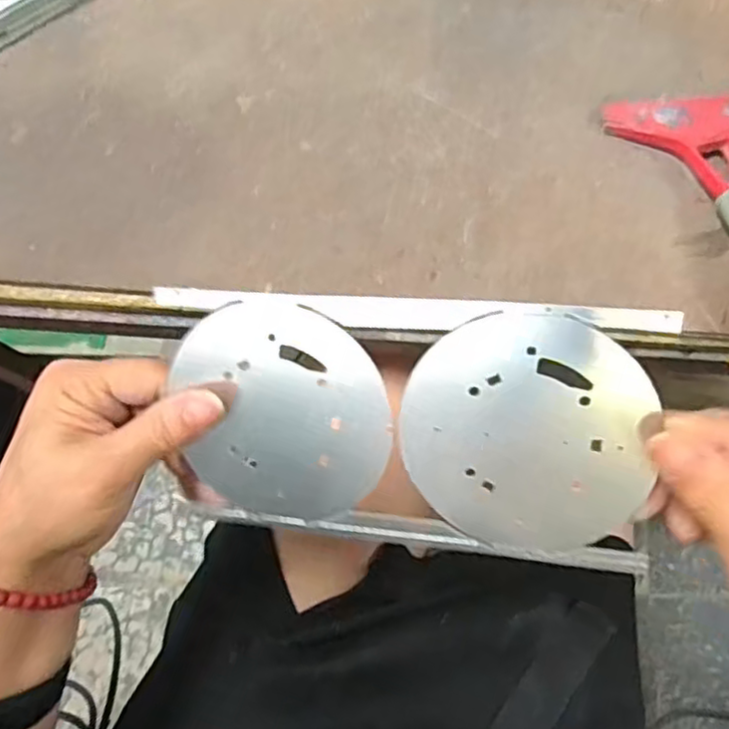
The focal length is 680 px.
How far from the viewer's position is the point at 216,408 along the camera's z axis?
275 mm

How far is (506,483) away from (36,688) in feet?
0.756

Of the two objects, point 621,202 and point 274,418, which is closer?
point 274,418

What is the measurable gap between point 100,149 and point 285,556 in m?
0.257

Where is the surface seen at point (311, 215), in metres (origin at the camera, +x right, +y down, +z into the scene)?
(-0.029, -0.081, 0.368)

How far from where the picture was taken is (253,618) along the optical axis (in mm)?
426

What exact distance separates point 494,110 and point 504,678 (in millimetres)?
359

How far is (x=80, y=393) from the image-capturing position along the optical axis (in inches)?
11.07

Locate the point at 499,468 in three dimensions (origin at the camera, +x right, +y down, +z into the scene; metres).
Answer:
(0.052, 0.040, 0.263)

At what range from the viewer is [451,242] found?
0.365 meters

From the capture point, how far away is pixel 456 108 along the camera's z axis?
0.382m

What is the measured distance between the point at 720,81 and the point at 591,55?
77 millimetres

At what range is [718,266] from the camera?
1.169ft

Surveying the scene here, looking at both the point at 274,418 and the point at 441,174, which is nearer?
the point at 274,418

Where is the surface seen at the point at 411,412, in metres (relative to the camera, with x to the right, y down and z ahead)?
(0.018, 0.018, 0.263)

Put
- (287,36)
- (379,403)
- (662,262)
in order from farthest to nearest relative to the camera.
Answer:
1. (287,36)
2. (662,262)
3. (379,403)

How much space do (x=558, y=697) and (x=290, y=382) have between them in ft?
1.050

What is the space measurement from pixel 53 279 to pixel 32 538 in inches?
5.86

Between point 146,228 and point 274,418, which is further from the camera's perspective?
point 146,228

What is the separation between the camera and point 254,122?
1.263 feet

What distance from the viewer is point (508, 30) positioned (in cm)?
39.5

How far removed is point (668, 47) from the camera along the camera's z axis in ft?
1.285

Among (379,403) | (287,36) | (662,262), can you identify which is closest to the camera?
(379,403)
